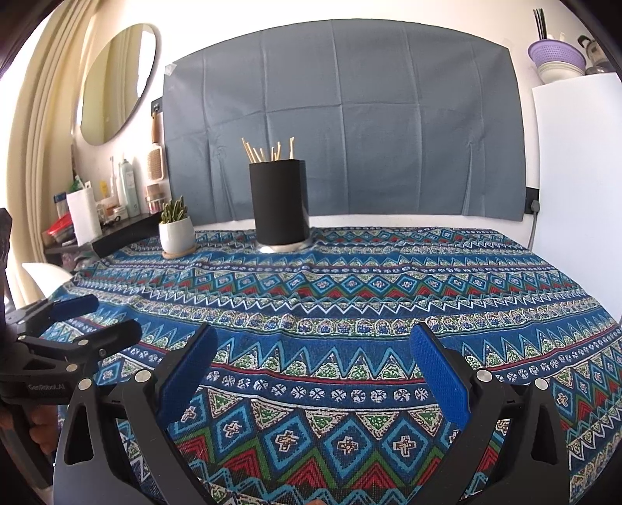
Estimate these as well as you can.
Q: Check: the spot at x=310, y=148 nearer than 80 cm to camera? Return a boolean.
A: true
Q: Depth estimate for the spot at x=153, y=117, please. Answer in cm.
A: It's 57.9 cm away.
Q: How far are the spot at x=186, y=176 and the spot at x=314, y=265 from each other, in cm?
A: About 57.6 cm.
